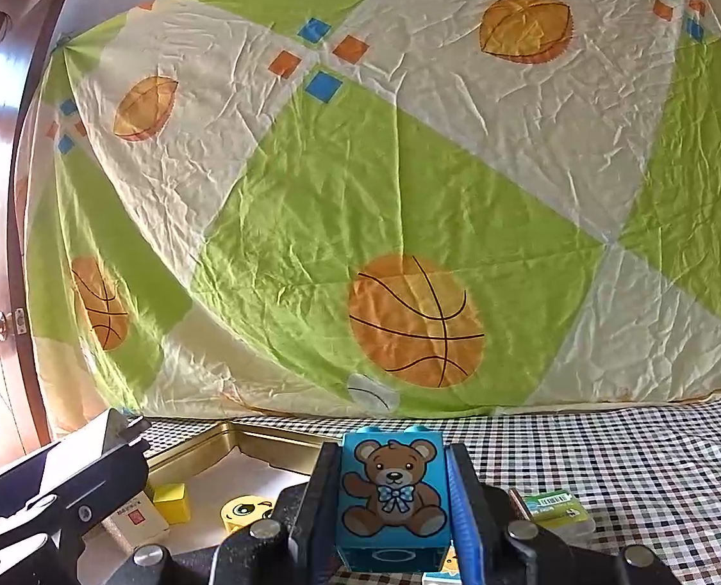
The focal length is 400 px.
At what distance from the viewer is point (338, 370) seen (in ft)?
1.591

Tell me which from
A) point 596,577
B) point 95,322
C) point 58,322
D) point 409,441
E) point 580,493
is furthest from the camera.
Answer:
point 58,322

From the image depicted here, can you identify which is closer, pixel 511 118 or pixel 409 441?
pixel 409 441

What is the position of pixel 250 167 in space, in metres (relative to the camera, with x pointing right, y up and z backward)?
(-0.141, 0.163, -0.474)

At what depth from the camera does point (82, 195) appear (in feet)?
1.806

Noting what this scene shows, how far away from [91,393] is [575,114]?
884 millimetres

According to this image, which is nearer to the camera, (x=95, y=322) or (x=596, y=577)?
(x=596, y=577)

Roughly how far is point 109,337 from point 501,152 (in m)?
0.623

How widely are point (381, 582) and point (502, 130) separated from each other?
0.451 metres

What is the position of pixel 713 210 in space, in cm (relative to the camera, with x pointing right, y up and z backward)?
(43.7, 12.8, -34.1)

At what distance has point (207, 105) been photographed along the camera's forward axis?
0.486 m

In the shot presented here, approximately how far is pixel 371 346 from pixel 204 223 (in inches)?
10.82

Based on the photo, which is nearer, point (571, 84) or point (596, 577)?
point (596, 577)

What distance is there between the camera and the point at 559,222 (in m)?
0.397

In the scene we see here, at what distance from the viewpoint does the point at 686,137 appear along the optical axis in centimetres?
34.5

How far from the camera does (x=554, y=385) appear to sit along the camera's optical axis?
41.6cm

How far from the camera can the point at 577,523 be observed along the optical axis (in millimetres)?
192

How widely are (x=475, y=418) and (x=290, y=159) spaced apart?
393mm

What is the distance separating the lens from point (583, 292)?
39.5 cm

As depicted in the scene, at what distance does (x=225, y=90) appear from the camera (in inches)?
18.86

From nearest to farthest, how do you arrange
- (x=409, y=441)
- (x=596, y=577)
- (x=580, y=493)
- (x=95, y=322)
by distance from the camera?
(x=596, y=577) < (x=409, y=441) < (x=580, y=493) < (x=95, y=322)

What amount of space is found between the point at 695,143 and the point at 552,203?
0.790 ft

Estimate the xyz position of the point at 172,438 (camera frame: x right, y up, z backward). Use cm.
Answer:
(-27.1, -19.6, -48.4)
